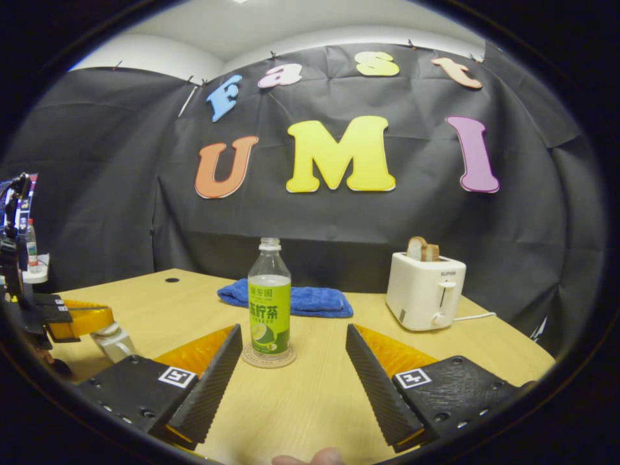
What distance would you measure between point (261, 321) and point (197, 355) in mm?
189

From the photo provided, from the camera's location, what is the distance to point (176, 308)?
0.425m

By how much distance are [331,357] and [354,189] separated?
528 millimetres

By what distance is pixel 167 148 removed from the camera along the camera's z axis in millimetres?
948

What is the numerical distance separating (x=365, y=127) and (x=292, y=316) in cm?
71.0

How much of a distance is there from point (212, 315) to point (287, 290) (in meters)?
0.273

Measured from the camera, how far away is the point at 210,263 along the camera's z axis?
790mm

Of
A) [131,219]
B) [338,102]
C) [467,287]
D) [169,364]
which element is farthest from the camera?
[131,219]

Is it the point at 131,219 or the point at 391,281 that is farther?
the point at 131,219

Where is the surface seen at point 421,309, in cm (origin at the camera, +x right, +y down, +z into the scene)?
(22.4, 16.9, 34.3)

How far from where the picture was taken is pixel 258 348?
271mm

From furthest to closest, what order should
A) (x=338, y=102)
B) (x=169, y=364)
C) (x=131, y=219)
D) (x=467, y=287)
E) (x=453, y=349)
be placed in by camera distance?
(x=131, y=219) > (x=338, y=102) > (x=467, y=287) > (x=453, y=349) > (x=169, y=364)

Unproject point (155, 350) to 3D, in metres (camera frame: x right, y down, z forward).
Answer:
(-0.268, 0.235, 0.227)

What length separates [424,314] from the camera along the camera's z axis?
33.8cm

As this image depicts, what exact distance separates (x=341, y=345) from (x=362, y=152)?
24.66 inches

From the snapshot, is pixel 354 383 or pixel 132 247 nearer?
pixel 354 383

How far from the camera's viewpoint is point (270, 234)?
2.312 feet

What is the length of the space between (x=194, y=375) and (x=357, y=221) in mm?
606

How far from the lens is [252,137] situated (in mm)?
775

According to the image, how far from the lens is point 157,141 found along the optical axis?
886 mm

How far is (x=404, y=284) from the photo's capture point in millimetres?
417

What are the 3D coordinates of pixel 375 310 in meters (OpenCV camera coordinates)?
(0.175, 0.232, 0.491)

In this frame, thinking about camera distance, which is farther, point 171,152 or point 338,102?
point 171,152
